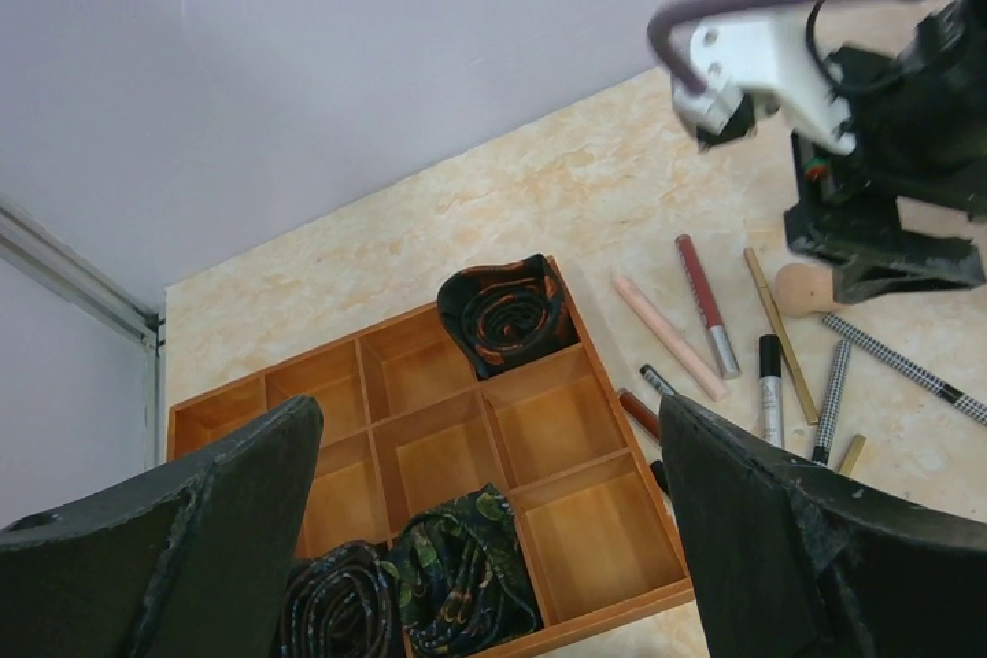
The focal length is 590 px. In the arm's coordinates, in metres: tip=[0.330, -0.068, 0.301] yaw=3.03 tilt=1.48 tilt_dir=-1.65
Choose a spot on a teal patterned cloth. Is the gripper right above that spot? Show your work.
Teal patterned cloth: pixel (454, 562)
Spot straight below the gripper: (609, 604)
Gap right in the image ≈ -0.081 m
Gap up in the image ≈ 0.016 m
Image right, in the arm's axes = (cos(yaw), sin(yaw)) = (cos(3.03), sin(3.03)) = (-0.994, 0.111)
Image up, in the arm's axes = (-sin(yaw), cos(yaw)) = (-0.111, -0.994)
Move = gap right × image right + gap up × image up = -0.081 × (-0.994, 0.111) + 0.016 × (-0.111, -0.994) = (0.079, -0.025) m
Goal = tip + move = (0.330, -0.068) + (0.079, -0.025) = (0.409, -0.093) m
Distance to move = √(0.079² + (-0.025)²) = 0.083 m
Lined up (within 0.02 m)? 0.083 ≥ 0.02, so no
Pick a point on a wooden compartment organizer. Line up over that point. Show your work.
Wooden compartment organizer: pixel (435, 432)
Spot straight below the gripper: (609, 604)
Gap right in the image ≈ -0.119 m
Gap up in the image ≈ 0.129 m
Image right, in the arm's axes = (cos(yaw), sin(yaw)) = (cos(3.03), sin(3.03)) = (-0.994, 0.111)
Image up, in the arm's axes = (-sin(yaw), cos(yaw)) = (-0.111, -0.994)
Move = gap right × image right + gap up × image up = -0.119 × (-0.994, 0.111) + 0.129 × (-0.111, -0.994) = (0.104, -0.141) m
Goal = tip + move = (0.330, -0.068) + (0.104, -0.141) = (0.434, -0.209) m
Distance to move = √(0.104² + (-0.141)²) = 0.175 m
Lined up already (within 0.02 m)? 0.175 ≥ 0.02, so no
